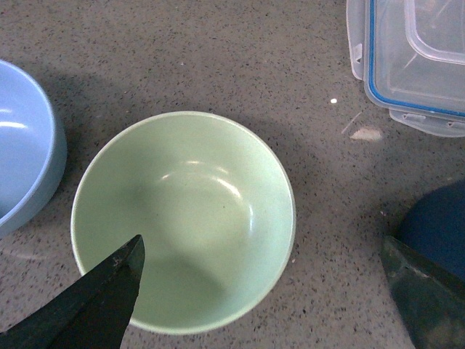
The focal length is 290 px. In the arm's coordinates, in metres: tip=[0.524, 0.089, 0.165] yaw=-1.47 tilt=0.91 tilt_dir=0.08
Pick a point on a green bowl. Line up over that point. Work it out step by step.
Green bowl: pixel (186, 179)
Spot straight below the gripper: (238, 269)
Error right in the image ≈ -0.042 m
Error up in the image ≈ 0.070 m
Image right, in the arm's axes = (cos(yaw), sin(yaw)) = (cos(-1.47), sin(-1.47)) = (0.101, -0.995)
Image up, in the arm's axes = (-sin(yaw), cos(yaw)) = (0.995, 0.101)
Move = error right · image right + error up · image up = -0.042 · (0.101, -0.995) + 0.070 · (0.995, 0.101) = (0.065, 0.049) m
New position = tip + move = (0.524, 0.089) + (0.065, 0.049) = (0.589, 0.138) m
Distance to move = √(0.065² + 0.049²) = 0.081 m
Lined up before the move (within 0.02 m)? 0.081 ≥ 0.02, so no
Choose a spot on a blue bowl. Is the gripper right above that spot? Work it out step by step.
Blue bowl: pixel (33, 141)
Spot straight below the gripper: (238, 269)
Error right in the image ≈ -0.171 m
Error up in the image ≈ 0.099 m
Image right, in the arm's axes = (cos(yaw), sin(yaw)) = (cos(-1.47), sin(-1.47)) = (0.101, -0.995)
Image up, in the arm's axes = (-sin(yaw), cos(yaw)) = (0.995, 0.101)
Move = error right · image right + error up · image up = -0.171 · (0.101, -0.995) + 0.099 · (0.995, 0.101) = (0.081, 0.180) m
New position = tip + move = (0.524, 0.089) + (0.081, 0.180) = (0.605, 0.269) m
Distance to move = √(0.081² + 0.180²) = 0.197 m
Lined up (within 0.02 m)? 0.197 ≥ 0.02, so no
